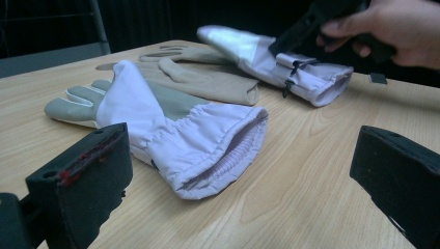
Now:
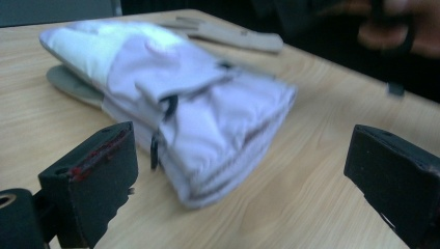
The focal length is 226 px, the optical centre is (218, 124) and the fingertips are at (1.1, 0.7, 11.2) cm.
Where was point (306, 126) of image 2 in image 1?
[297, 117]
